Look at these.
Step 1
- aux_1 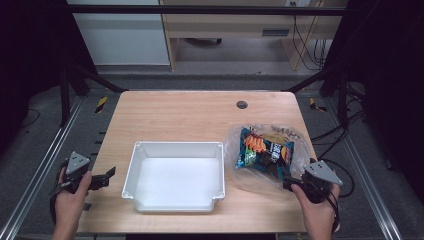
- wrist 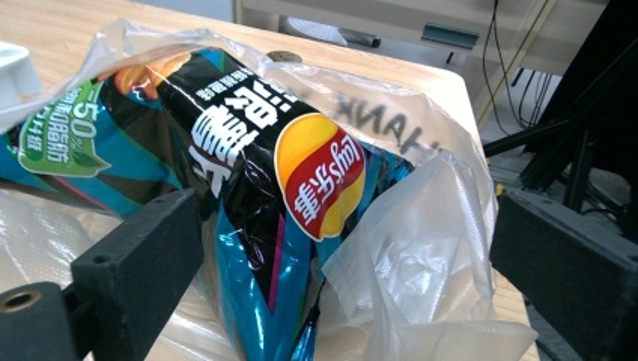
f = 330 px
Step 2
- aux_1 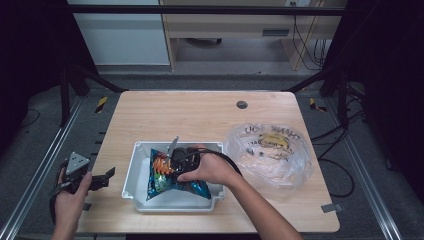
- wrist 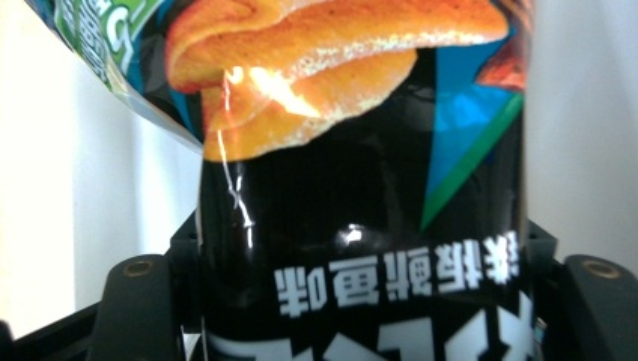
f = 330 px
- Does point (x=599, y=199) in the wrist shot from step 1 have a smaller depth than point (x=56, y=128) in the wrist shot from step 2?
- nope
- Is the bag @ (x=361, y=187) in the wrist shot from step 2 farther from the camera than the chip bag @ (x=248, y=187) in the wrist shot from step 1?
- nope
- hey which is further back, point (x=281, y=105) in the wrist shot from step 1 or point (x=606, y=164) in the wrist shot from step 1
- point (x=606, y=164) in the wrist shot from step 1
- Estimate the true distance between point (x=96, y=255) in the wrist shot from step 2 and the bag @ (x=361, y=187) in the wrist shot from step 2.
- 15.2 centimeters
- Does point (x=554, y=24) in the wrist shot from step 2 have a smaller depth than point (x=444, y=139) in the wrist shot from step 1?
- yep
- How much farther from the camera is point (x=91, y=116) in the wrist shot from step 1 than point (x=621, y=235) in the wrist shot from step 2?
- 2.7 centimeters
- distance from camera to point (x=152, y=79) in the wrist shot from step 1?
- 13.6 centimeters
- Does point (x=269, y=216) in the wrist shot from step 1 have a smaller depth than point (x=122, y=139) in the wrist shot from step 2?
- yep
